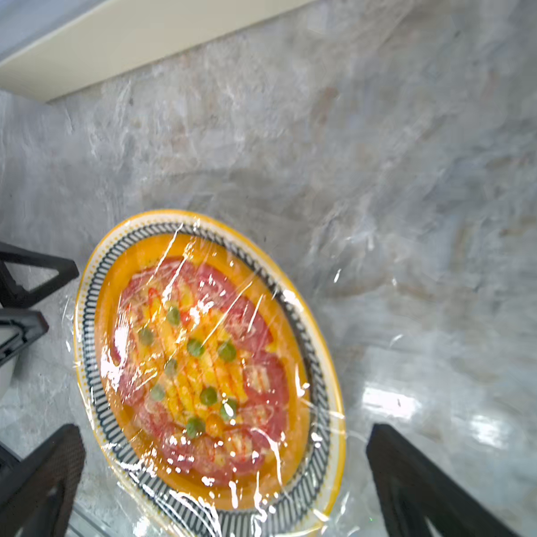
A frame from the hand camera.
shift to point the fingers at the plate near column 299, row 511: right by 3.6 centimeters and down by 9.3 centimeters
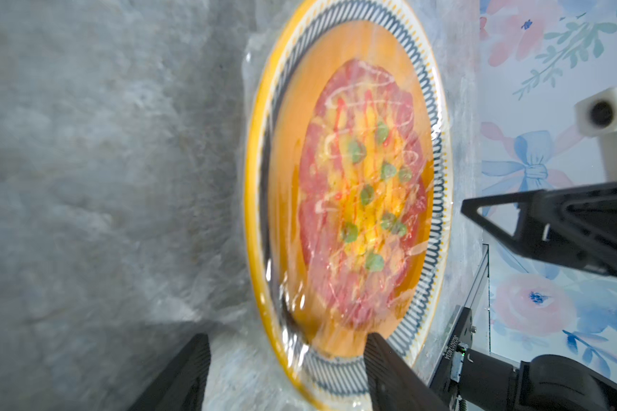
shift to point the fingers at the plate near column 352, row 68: right by 3.4 centimeters and up by 9.1 centimeters
